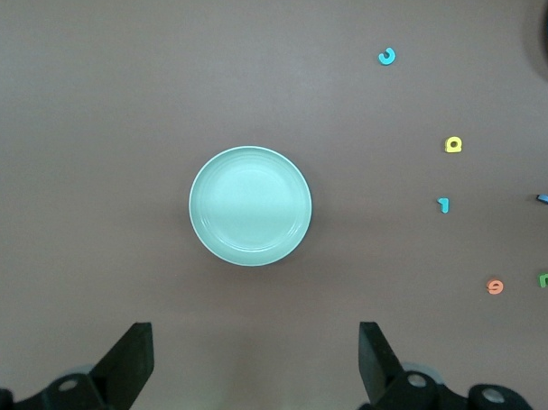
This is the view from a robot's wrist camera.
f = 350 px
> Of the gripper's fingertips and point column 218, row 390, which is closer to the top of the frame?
the gripper's fingertips
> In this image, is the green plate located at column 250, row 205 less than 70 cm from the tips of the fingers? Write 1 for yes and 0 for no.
1
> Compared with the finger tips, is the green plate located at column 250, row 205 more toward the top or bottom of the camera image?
top
